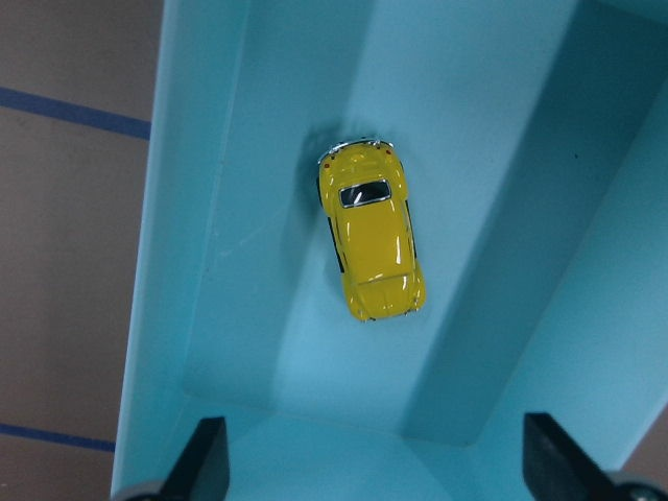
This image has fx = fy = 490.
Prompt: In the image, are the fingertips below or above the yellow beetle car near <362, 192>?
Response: below

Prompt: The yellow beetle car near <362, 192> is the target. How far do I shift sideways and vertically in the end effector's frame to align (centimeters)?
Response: right: 0.1 centimeters / up: 7.7 centimeters

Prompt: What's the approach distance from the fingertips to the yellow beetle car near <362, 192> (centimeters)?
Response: 9.4 centimeters

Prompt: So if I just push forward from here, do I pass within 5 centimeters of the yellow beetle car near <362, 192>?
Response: no

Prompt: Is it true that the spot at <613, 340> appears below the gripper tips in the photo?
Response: no

